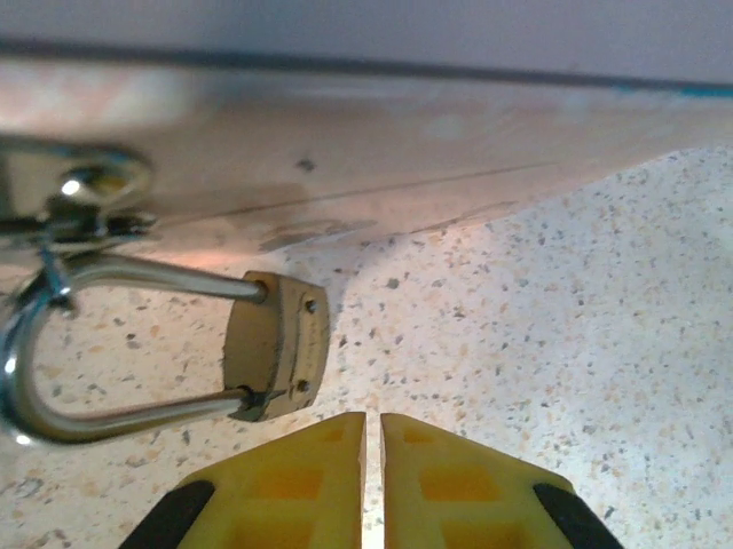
(1) Using a heat-style depth colormap where near is light and far is dark, would the small brass padlock at (x=275, y=343) or the latch at (x=97, y=183) be the lighter patch? Answer the small brass padlock at (x=275, y=343) or the latch at (x=97, y=183).
Solution: the latch
(2) If I tell someone to run a cable straight from the camera to one object, which needs less cable, the latch at (x=97, y=183) or the small brass padlock at (x=275, y=343)?
Solution: the latch
(3) Suppose a haze effect is added that grows stronger toward the bottom of the picture; which of the small brass padlock at (x=275, y=343) or the latch at (x=97, y=183) looks hazier?
Solution: the small brass padlock
